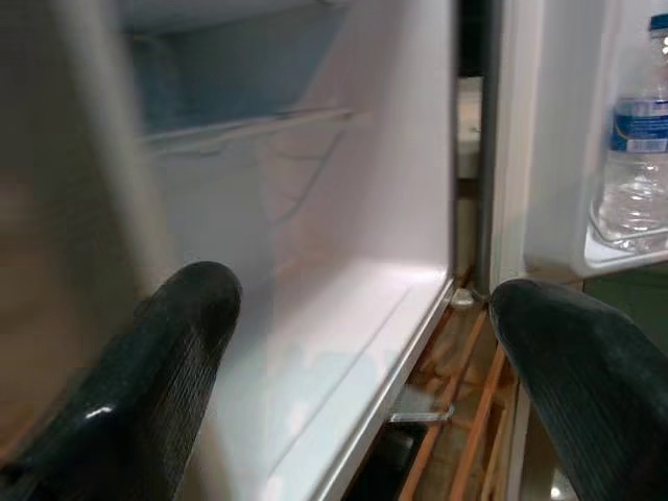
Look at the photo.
From the lens, point (384, 360) is about 349 millimetres away.
From the lens, point (470, 259) is about 438 millimetres away.
From the lens, point (576, 216) is about 365 millimetres away.
From the lens, point (306, 384) is about 332 millimetres away.
From the lens, point (602, 129) is about 331 millimetres away.
From the lens, point (311, 399) is about 316 millimetres away.
Going straight from point (306, 384) to point (602, 129) covers 305 millimetres.
In camera coordinates, point (431, 176) has a depth of 413 millimetres.
